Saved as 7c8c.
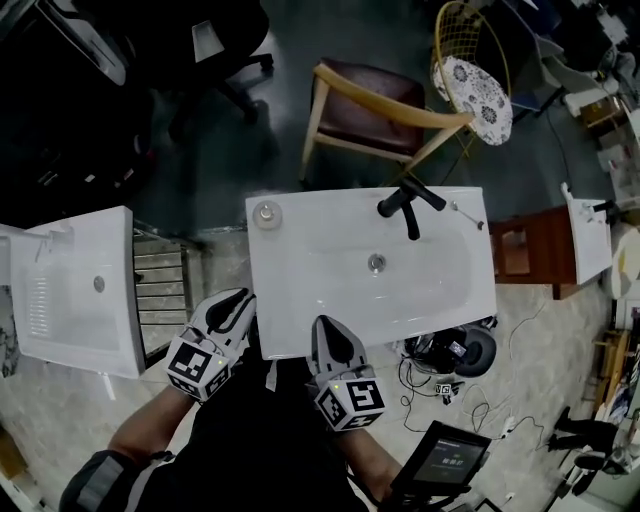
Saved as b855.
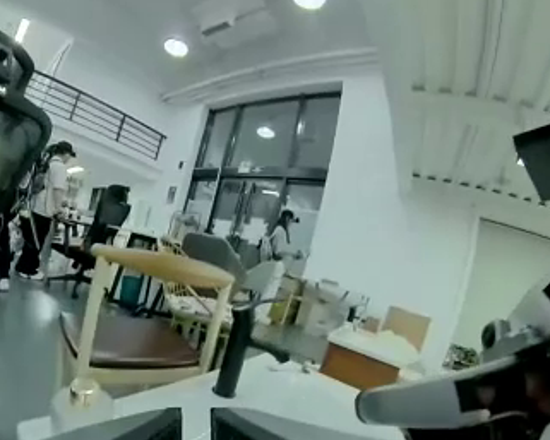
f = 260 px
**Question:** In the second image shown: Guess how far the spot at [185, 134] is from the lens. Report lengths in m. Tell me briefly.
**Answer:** The camera depth at the spot at [185, 134] is 6.23 m.

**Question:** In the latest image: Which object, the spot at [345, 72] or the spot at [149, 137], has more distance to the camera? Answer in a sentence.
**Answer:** Between the spot at [149, 137] and the spot at [345, 72], the one that lies farther from the camera is the spot at [149, 137].

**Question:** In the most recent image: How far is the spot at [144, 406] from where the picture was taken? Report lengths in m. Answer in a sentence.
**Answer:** The camera sees the spot at [144, 406] at a depth of 0.28 m.

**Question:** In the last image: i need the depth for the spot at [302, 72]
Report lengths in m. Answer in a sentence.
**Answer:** The spot at [302, 72] appears at a camera distance of 5.27 m.

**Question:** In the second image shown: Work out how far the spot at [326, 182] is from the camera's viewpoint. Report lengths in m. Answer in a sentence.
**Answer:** From where the picture was taken, the spot at [326, 182] is about 4.52 m away.

